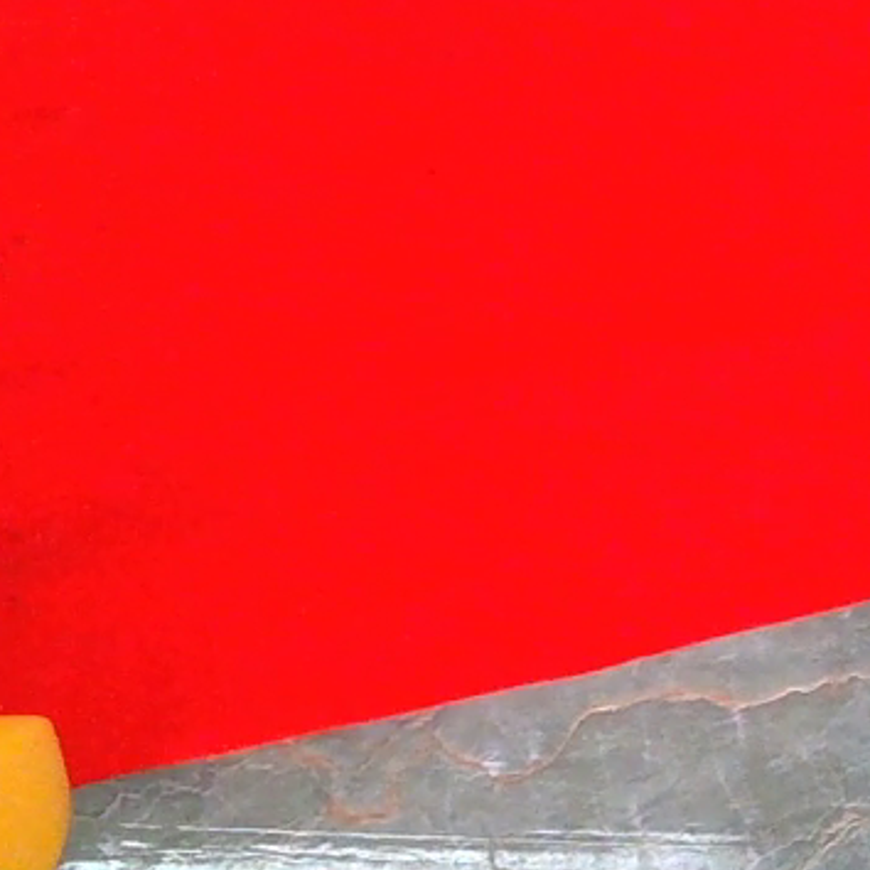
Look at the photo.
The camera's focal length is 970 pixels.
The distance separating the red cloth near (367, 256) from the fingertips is 4.5 in.
